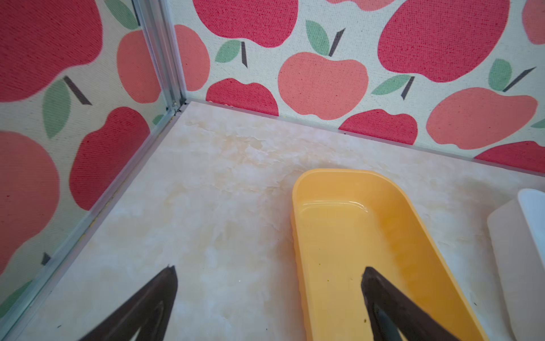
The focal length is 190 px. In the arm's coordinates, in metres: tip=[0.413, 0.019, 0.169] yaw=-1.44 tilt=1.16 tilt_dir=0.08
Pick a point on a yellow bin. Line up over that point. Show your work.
Yellow bin: pixel (358, 226)
Spot straight below the gripper: (251, 310)
Error right in the image ≈ 0.162 m
Error up in the image ≈ 0.099 m
Image right, in the arm's axes = (cos(yaw), sin(yaw)) = (cos(-1.44), sin(-1.44)) = (0.130, -0.991)
Image up, in the arm's axes = (-sin(yaw), cos(yaw)) = (0.991, 0.130)
Move = error right * image right + error up * image up = 0.162 * (0.130, -0.991) + 0.099 * (0.991, 0.130) = (0.119, -0.148) m
Goal = tip + move = (0.413, 0.019) + (0.119, -0.148) = (0.532, -0.129) m
Length of the move = sqrt(0.119^2 + (-0.148)^2) = 0.190 m
Lined up already (within 0.02 m)? 0.190 >= 0.02, so no
